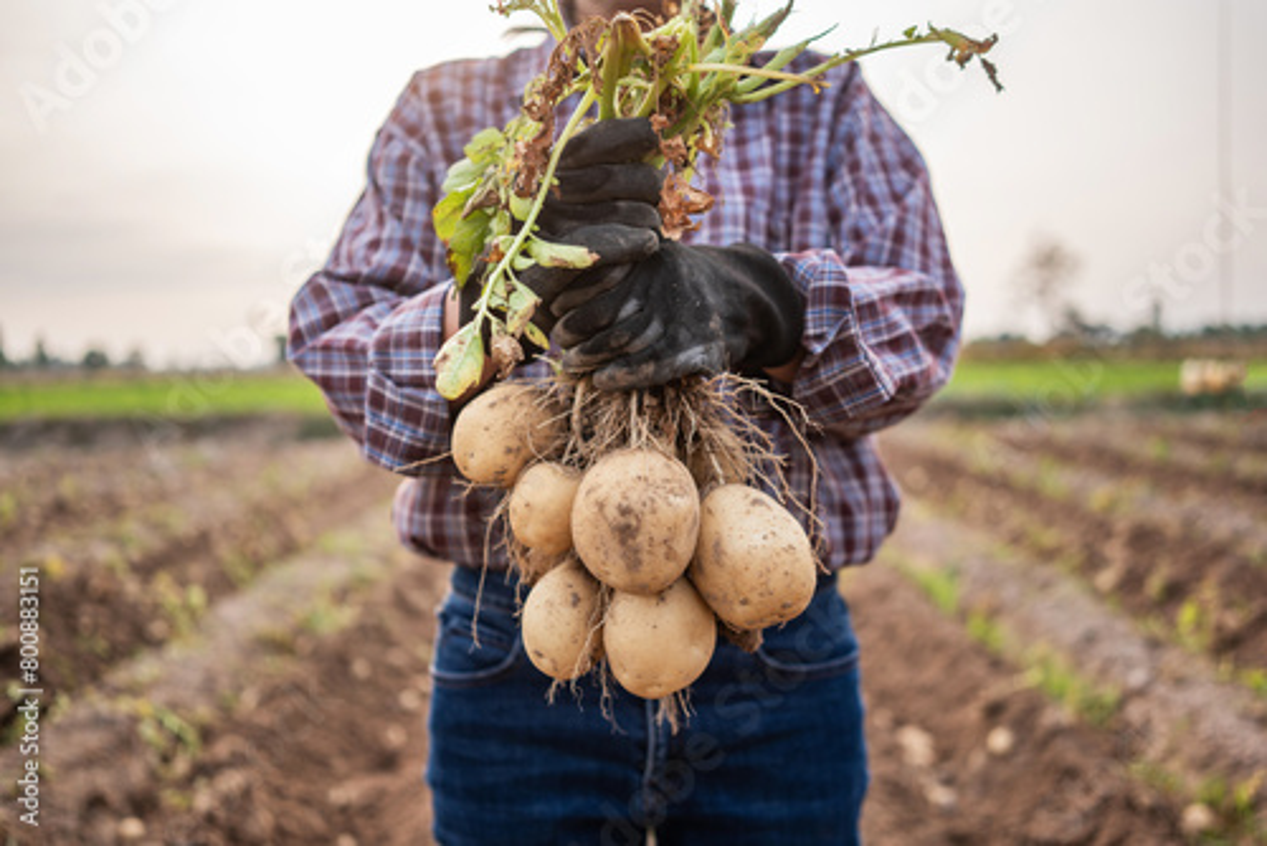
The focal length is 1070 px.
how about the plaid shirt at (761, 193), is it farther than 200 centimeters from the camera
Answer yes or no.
no

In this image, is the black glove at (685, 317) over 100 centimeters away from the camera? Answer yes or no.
no

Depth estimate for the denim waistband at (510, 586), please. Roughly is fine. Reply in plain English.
The denim waistband at (510, 586) sits about 94 centimeters away.

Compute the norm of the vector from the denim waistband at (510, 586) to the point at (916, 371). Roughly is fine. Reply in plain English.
Looks like 39 centimeters.

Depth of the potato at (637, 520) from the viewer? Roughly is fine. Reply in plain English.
I'd estimate 70 centimeters.

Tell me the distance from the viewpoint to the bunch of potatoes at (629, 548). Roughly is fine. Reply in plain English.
70 centimeters, roughly.

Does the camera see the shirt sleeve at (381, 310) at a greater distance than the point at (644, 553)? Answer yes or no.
yes

